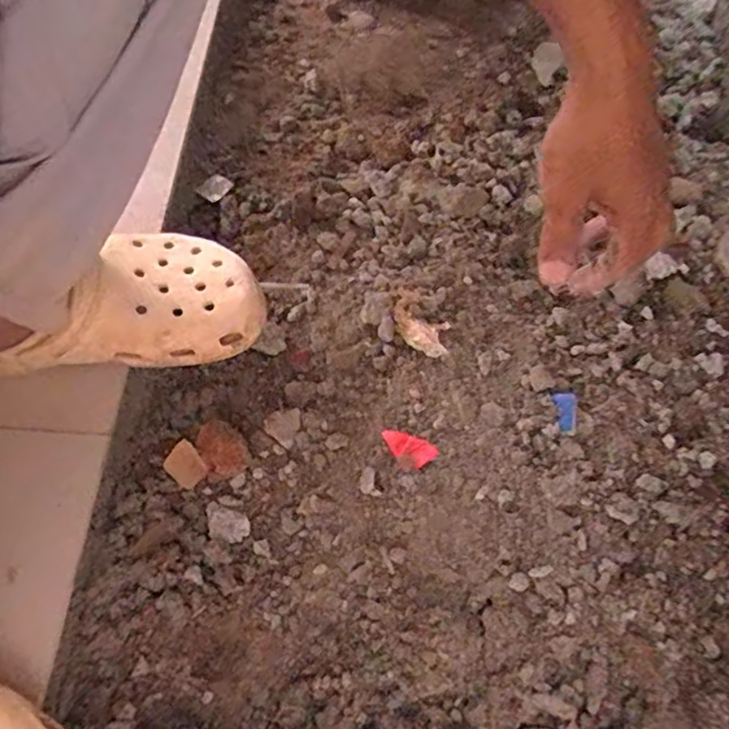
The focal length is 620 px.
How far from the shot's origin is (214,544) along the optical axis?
0.449 metres

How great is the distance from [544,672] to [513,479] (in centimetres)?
13.1

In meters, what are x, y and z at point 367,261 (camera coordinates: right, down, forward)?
(0.003, -0.092, 0.557)

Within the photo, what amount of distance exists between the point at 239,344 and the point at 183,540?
14.9 cm

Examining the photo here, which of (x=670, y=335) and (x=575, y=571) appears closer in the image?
(x=575, y=571)

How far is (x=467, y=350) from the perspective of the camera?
1.682 ft

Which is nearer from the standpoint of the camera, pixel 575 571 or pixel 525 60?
pixel 575 571

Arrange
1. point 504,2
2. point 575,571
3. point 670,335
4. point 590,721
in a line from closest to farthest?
point 590,721, point 575,571, point 670,335, point 504,2

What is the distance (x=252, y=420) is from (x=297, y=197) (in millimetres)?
228

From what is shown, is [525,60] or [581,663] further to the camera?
[525,60]

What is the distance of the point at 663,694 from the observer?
1.305 ft

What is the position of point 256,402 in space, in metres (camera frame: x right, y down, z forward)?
(-0.088, 0.031, 0.500)

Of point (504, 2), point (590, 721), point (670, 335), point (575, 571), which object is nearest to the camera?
point (590, 721)

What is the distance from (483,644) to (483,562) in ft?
0.174

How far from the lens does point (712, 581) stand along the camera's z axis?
1.412ft

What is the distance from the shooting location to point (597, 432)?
47.9 centimetres

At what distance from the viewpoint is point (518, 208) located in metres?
0.578

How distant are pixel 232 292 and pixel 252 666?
0.856ft

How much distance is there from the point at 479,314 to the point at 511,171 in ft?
0.585

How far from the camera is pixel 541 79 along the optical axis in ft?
2.082

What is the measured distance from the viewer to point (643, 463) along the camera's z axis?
1.543 ft

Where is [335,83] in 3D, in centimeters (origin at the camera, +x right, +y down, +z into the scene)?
(-3.2, -30.8, 68.4)

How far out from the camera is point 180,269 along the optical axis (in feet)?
1.538
